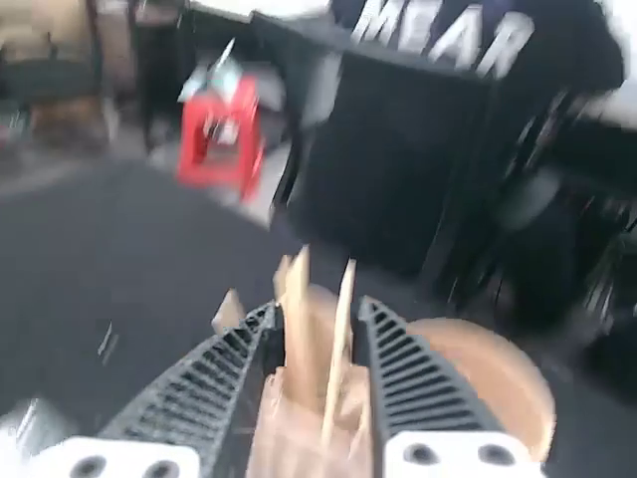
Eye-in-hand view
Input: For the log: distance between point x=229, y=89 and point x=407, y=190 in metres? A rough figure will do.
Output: About 0.9m
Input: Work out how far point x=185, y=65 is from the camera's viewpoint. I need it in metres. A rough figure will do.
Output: About 1.7m
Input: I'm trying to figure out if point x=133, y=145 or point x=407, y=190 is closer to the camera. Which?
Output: Point x=407, y=190
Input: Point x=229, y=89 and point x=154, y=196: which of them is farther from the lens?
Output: Point x=229, y=89
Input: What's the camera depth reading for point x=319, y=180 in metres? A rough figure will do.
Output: About 0.8m
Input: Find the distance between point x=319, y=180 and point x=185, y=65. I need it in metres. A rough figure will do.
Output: About 1.1m
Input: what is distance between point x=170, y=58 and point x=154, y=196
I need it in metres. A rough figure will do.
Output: About 1.3m
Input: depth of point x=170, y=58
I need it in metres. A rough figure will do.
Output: About 1.7m
